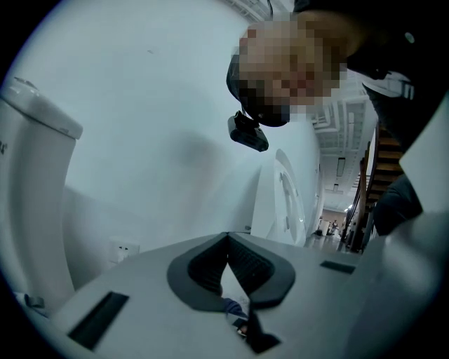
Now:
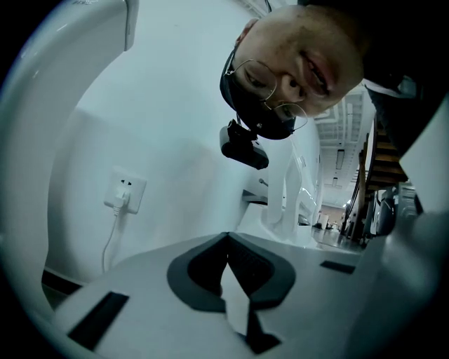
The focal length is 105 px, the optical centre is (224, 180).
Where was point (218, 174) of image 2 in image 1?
[203, 228]
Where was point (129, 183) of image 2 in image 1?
[126, 248]
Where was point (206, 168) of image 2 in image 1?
[190, 226]
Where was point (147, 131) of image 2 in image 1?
[130, 204]
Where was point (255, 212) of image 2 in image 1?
hidden
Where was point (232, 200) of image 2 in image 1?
hidden
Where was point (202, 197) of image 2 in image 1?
hidden
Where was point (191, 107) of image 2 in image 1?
[170, 169]
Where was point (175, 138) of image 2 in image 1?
[157, 206]
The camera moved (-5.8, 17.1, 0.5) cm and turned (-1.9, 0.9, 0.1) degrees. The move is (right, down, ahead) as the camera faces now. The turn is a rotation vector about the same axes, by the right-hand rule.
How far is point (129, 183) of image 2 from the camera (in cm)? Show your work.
In image 1: (126, 248)
Lens distortion: too large to triangulate
Depth ≈ 18.8 cm
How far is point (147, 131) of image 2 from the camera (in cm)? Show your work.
In image 1: (130, 204)
Lens distortion: too large to triangulate
Depth ≈ 20.5 cm
